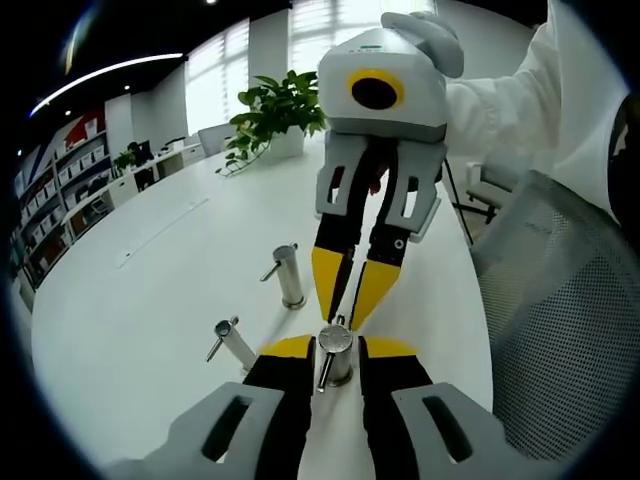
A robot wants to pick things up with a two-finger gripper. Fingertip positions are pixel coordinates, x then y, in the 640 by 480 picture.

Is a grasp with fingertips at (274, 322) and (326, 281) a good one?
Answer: No

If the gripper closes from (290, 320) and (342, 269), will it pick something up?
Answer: No

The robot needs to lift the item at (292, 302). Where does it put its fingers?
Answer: [[258, 273], [321, 284]]

